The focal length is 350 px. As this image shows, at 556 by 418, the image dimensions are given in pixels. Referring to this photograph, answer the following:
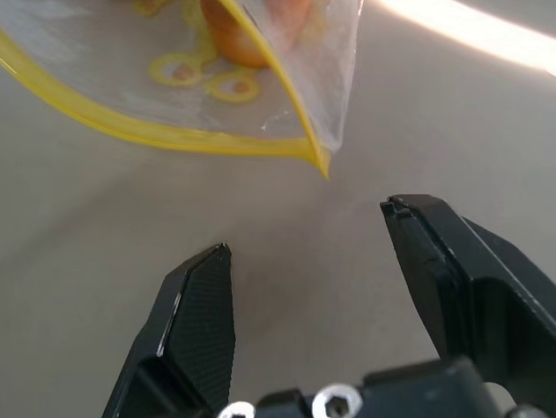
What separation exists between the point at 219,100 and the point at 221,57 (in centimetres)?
2.7

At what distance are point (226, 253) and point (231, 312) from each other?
1.6cm

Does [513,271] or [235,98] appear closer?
[513,271]

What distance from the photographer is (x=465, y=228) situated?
67 mm

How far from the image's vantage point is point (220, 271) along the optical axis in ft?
0.309

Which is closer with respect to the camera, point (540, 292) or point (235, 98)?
point (540, 292)

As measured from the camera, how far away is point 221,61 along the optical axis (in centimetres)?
15.9

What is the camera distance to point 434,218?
0.234ft

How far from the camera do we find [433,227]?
69 mm

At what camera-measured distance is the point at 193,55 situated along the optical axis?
0.162 meters

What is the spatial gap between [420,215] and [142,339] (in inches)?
2.46

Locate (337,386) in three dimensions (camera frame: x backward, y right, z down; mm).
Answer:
(-60, 10, 31)

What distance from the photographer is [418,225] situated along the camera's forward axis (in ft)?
0.243

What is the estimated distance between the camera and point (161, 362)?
0.063m

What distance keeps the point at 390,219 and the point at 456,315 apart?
3.0 centimetres

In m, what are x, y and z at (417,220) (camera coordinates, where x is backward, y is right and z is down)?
(-0.076, 0.030, 0.003)

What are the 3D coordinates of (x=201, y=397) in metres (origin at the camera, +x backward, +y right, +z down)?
(-0.067, -0.015, 0.037)

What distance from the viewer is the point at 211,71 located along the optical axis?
0.158 meters
